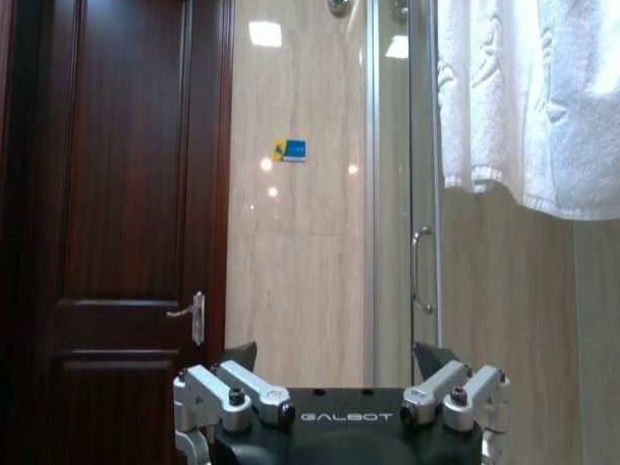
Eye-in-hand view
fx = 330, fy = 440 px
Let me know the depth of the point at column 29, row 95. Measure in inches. Approx. 48.0 in.
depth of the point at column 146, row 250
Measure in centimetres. Approx. 124.4 cm.
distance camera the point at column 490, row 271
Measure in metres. Approx. 1.236 m.
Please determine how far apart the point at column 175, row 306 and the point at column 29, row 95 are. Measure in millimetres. Approx. 772 mm.
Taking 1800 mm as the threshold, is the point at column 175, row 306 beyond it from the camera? No.
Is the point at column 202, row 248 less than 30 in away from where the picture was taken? No.
